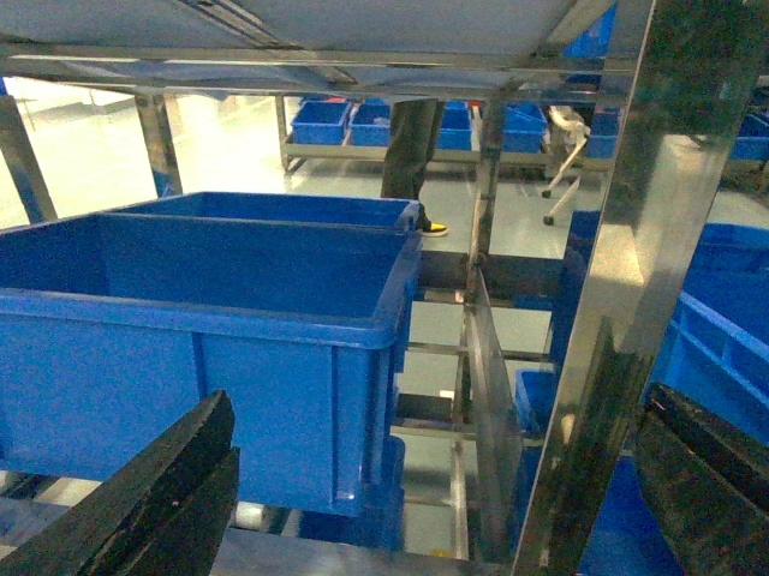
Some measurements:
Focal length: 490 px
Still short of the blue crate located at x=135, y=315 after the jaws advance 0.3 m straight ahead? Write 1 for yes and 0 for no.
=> 0
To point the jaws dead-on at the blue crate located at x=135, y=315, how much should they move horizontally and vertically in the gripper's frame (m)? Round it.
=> left by 0.18; down by 0.10
